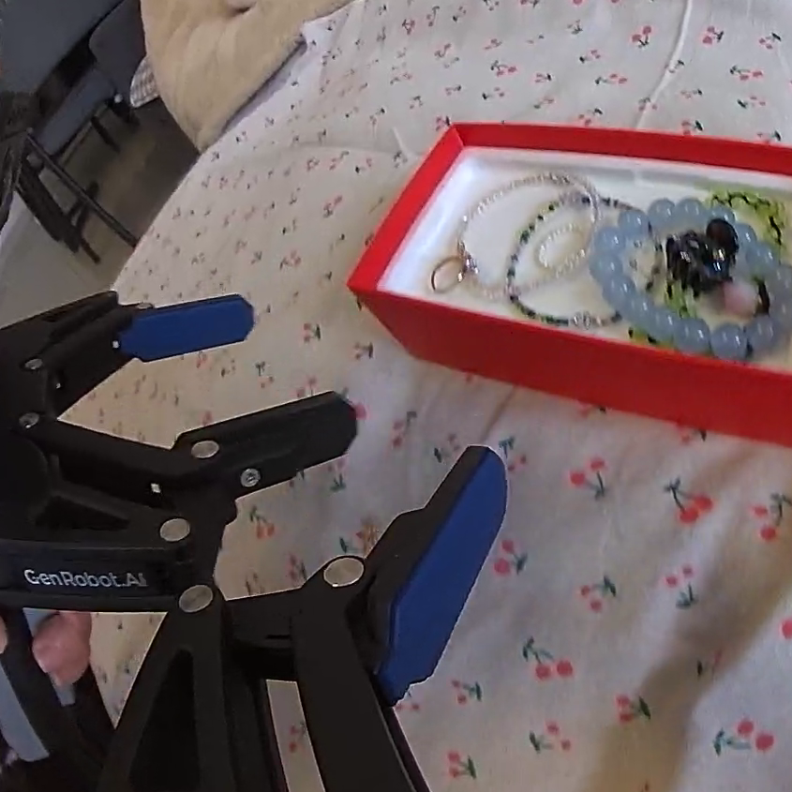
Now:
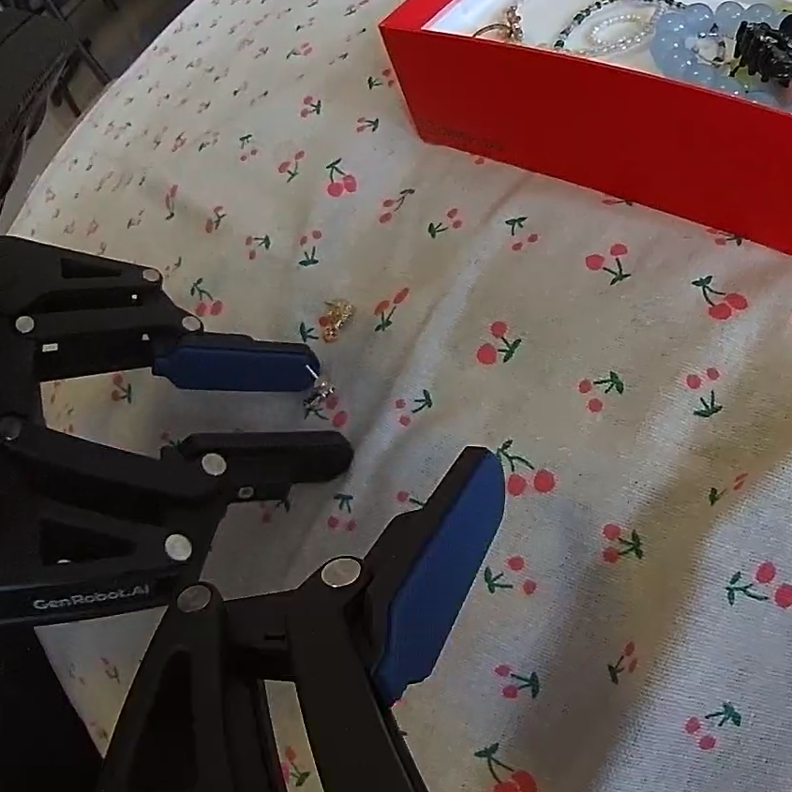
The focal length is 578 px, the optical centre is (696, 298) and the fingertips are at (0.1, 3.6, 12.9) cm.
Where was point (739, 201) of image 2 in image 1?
[697, 402]
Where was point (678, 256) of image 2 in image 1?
[648, 464]
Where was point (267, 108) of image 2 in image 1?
[273, 330]
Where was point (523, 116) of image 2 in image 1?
[492, 355]
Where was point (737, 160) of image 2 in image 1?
[680, 390]
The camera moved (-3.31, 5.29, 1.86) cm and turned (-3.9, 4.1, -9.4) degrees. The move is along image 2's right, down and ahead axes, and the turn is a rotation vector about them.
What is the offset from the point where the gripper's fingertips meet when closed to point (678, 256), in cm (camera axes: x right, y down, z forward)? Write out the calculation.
In image 1: (648, 464)
Lens distortion: small
Corrected for the turn = (648, 464) rotated by (3.9, -4.1, 9.4) degrees = (584, 410)
Parallax in y = 410 - 256 = 154 px
Pixels from centre = 410 - 298 = 112 px
Depth = (focal length * move down - pixels from centre * move ahead) / parallax = (578 * 5.29 - 112 * 1.86) / 154 = (3057.62 - 208.32) / 154 = 2849.3 / 154 = 18.5 cm
Right of the camera = (x - centre x) * depth / focal length = (678 - 696) * 18.5 / 578 = -0.6 cm
Down from the camera = (y - centre y) * depth / focal length = (256 - 298) * 18.5 / 578 = -1.3 cm
From the fingertips = (right, down, depth) - fingertips = (-0.6, -1.3, 18.5) - (0.1, 3.6, 12.9) = (-0.7, -4.9, 5.6) cm
Would the fingertips close on that exact spot? no
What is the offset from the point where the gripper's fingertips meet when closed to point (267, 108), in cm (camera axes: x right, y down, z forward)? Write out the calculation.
In image 1: (273, 330)
Lens distortion: too large to triangulate
Depth: about 20.9 cm
Right of the camera: about -20.5 cm
Down from the camera: about -9.1 cm
From the fingertips = (right, down, depth) - fingertips = (-20.5, -9.1, 20.9) - (0.1, 3.6, 12.9) = (-20.6, -12.7, 8.0) cm
Would the fingertips close on that exact spot? no
